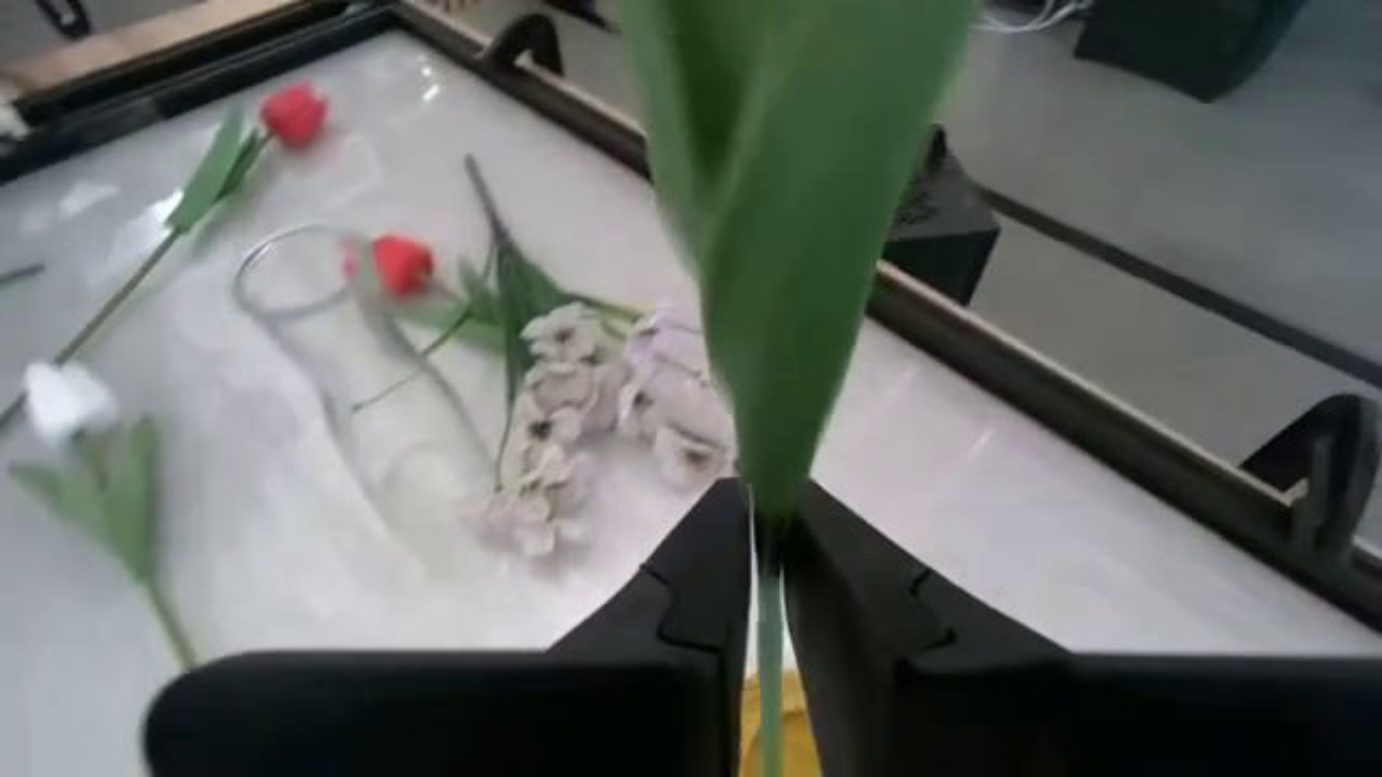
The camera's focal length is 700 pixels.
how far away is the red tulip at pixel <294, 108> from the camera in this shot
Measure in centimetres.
51.5

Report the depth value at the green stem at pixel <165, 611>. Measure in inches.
12.0

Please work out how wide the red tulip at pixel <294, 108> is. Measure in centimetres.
4.1

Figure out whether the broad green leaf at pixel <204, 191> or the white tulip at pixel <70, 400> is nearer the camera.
white tulip

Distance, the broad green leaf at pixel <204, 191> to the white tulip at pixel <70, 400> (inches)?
7.3

